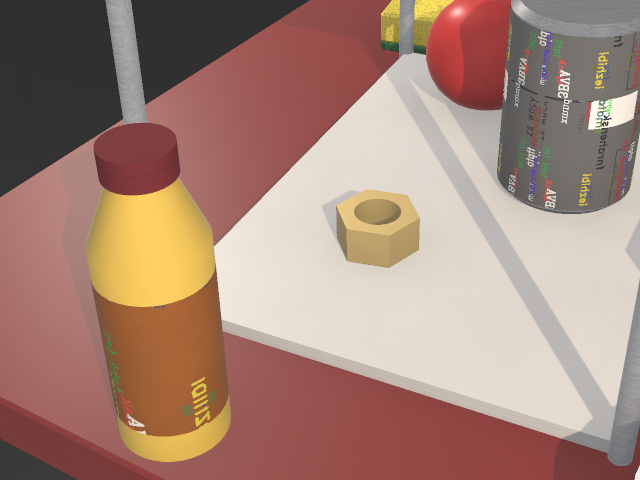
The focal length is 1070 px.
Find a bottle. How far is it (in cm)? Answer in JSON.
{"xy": [157, 298], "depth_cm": 39.7}
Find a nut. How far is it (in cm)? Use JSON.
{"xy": [377, 238], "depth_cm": 53.3}
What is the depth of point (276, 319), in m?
0.51
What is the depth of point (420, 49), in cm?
75.6
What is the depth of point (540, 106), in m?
0.54
